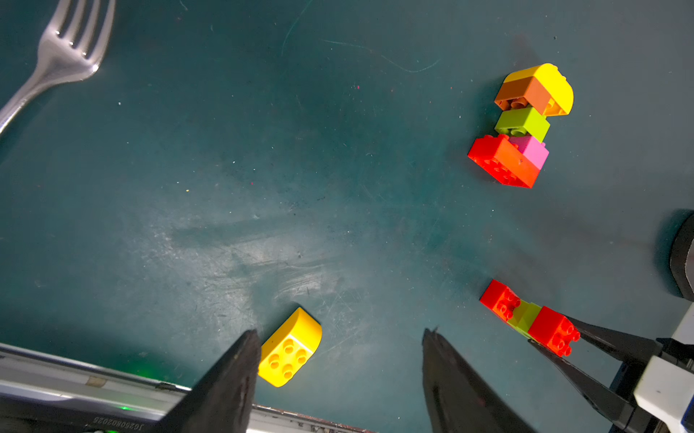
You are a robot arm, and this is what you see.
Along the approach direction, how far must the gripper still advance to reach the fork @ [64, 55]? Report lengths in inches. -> Approximately 4.1 inches.
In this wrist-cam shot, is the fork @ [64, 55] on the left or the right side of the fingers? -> I'd say left.
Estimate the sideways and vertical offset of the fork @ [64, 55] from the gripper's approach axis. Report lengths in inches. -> Shift 6.5 inches to the left and 3.9 inches up.
